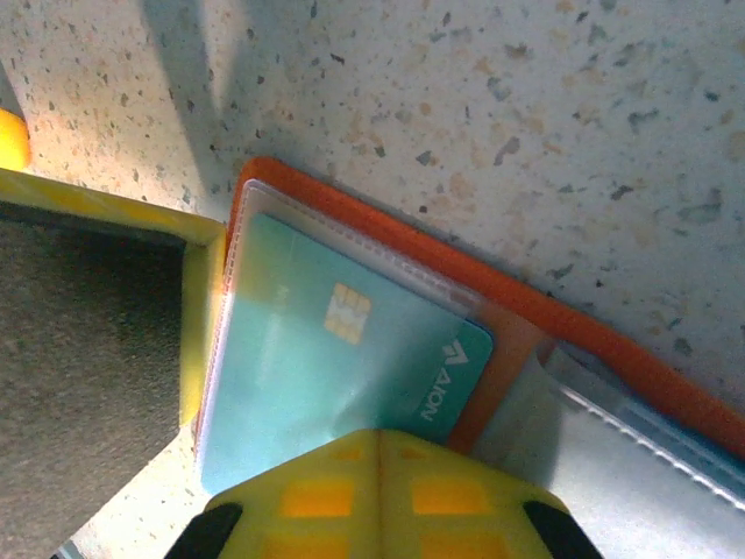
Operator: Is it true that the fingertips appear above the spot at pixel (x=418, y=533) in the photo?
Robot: Yes.
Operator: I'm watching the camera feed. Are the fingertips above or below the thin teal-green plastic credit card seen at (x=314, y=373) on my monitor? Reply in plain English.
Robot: In the image, the fingertips are below the thin teal-green plastic credit card seen at (x=314, y=373).
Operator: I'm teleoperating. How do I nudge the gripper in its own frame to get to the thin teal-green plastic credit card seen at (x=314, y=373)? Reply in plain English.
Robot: 14 mm left, 13 mm up and 9 mm forward in the gripper frame.
